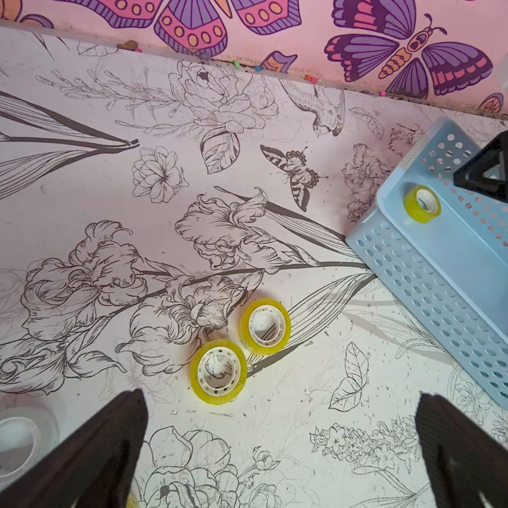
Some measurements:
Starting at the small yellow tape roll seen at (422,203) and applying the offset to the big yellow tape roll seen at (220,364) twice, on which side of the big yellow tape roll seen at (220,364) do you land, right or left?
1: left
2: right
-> 1: left
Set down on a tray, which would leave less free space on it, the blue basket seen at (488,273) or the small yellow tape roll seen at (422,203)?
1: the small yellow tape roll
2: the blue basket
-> 2: the blue basket
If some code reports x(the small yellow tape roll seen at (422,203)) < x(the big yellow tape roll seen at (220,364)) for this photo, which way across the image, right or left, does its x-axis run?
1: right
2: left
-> 2: left
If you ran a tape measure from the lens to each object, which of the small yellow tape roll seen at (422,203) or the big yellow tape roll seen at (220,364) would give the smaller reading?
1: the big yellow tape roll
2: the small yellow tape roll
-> 1: the big yellow tape roll
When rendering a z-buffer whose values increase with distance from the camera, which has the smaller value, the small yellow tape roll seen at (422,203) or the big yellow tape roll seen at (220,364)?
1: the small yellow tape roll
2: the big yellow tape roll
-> 2: the big yellow tape roll
